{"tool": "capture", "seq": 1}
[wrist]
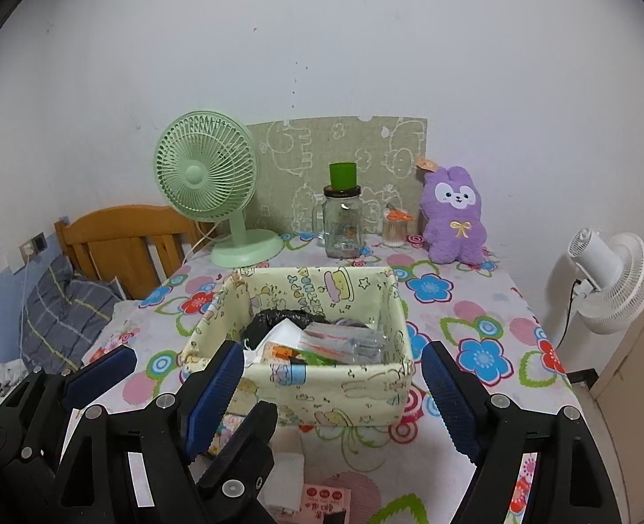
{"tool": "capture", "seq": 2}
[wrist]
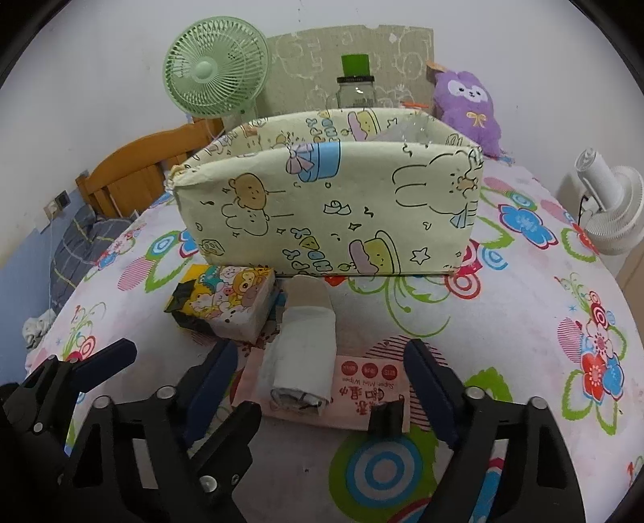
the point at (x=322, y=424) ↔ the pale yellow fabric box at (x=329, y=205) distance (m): 0.115
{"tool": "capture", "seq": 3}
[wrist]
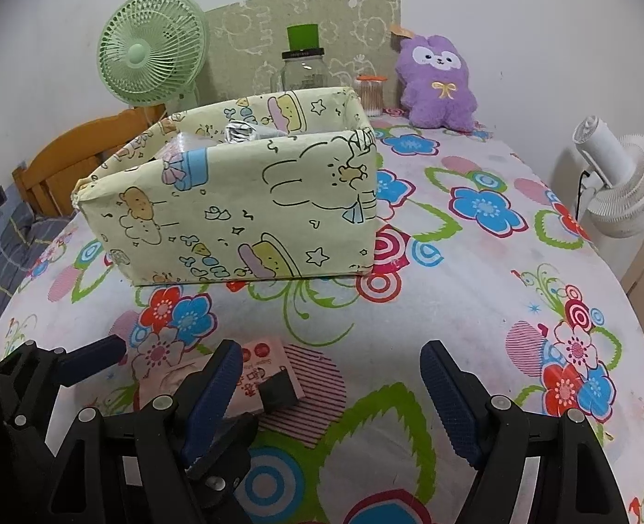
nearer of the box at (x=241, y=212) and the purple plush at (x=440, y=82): box
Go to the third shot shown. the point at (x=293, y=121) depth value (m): 0.246
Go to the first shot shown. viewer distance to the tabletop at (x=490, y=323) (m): 0.340
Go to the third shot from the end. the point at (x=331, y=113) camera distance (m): 0.553
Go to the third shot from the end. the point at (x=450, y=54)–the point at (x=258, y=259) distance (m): 0.635
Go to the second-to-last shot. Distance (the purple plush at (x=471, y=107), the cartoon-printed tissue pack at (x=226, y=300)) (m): 0.516
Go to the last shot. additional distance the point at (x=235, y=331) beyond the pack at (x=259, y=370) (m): 0.030
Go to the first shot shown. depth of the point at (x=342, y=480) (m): 0.184
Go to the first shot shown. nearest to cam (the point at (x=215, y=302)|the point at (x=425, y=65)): point at (x=215, y=302)
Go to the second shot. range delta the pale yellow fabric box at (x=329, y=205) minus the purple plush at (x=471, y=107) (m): -0.191
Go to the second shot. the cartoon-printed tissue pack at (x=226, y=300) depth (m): 0.151
